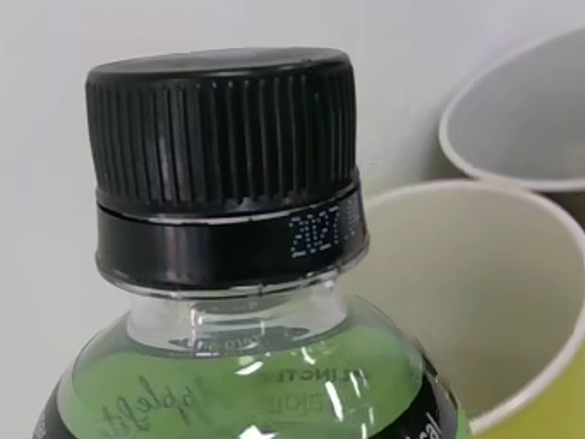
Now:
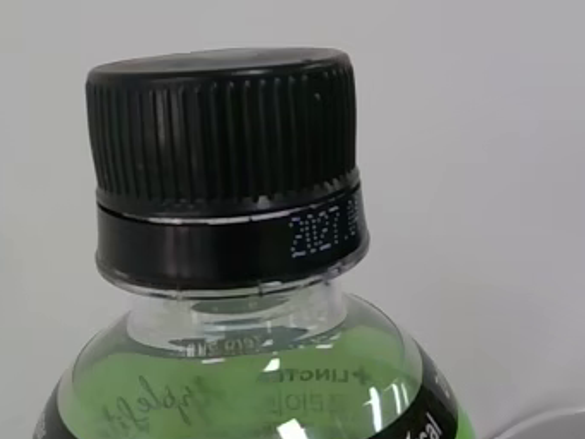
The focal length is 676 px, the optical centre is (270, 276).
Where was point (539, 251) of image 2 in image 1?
out of view
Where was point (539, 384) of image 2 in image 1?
[489, 39]
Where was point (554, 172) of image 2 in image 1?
out of view
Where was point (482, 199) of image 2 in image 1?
out of view
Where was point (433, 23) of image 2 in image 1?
out of view
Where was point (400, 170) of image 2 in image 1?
out of view
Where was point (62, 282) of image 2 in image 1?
[74, 10]
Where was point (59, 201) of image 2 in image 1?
out of view
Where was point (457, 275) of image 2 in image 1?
out of view
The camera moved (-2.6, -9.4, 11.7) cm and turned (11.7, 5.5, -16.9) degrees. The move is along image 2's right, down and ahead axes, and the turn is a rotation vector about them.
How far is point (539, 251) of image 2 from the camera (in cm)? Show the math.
Same point in image 1: out of view, so can't triangulate
Depth ≈ 38.9 cm
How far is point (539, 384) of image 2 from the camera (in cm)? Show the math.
Same point in image 1: (489, 39)
Lens distortion: small
Without the rotation = (489, 39) rotated by (-11.7, -5.5, 16.9) degrees = (448, 247)
Shift in y = 247 - 384 = -137 px
Pixels from centre = 247 - 276 = -29 px
Depth = (focal length × move down - pixels from centre × move ahead) / shift = (676 × (-9.4) - (-29) × 11.7) / (-137) = (-6354.4 - (-339.3)) / (-137) = -6015.1 / (-137) = 43.9 cm
